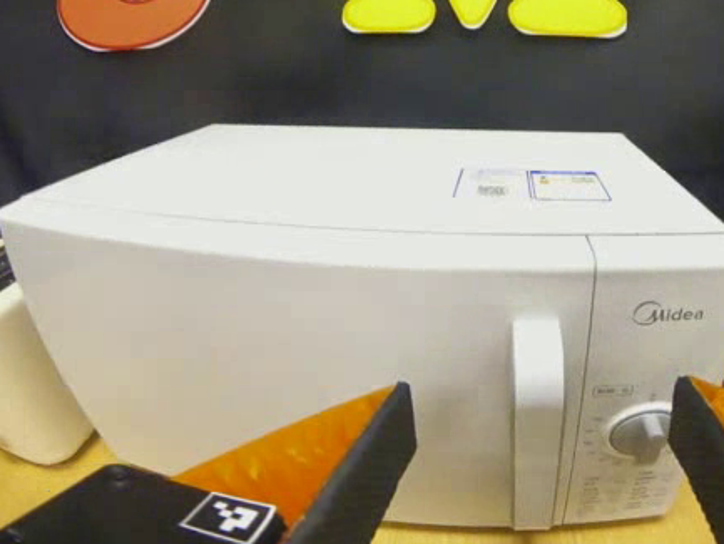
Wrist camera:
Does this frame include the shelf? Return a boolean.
false
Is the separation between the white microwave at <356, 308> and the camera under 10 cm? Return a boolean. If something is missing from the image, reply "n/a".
false
